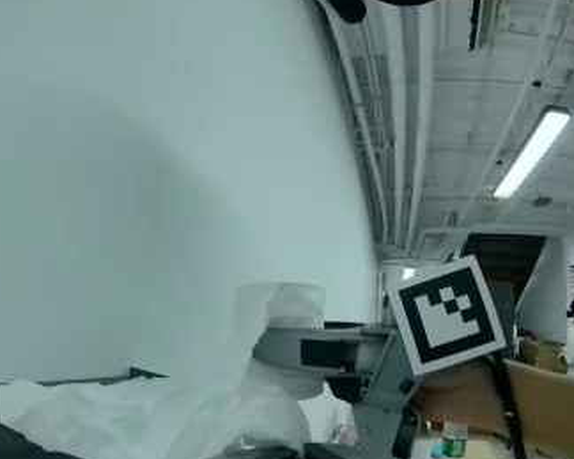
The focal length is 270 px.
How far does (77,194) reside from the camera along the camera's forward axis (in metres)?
0.212

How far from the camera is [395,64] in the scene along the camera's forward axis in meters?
1.516

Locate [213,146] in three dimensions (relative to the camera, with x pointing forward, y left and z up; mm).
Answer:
(414, 111, 130)

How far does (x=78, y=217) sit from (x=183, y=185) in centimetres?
15.1

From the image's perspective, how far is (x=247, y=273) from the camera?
18.77 inches

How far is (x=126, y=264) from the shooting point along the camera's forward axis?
254mm

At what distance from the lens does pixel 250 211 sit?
1.657 ft

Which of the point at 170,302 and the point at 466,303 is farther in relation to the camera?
the point at 170,302

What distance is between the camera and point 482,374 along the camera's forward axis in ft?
0.465

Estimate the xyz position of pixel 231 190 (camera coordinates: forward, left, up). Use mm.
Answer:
(451, 92, 66)

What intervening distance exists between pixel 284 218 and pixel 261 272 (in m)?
0.172

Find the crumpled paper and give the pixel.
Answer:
[144,419]

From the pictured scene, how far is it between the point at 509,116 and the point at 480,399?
7.977 feet

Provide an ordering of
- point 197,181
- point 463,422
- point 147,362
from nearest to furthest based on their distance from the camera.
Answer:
point 463,422 → point 147,362 → point 197,181

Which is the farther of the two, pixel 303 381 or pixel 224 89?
pixel 224 89

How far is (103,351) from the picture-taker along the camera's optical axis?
0.209m

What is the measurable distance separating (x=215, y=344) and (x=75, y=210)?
0.267 m

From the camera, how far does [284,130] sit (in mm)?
689
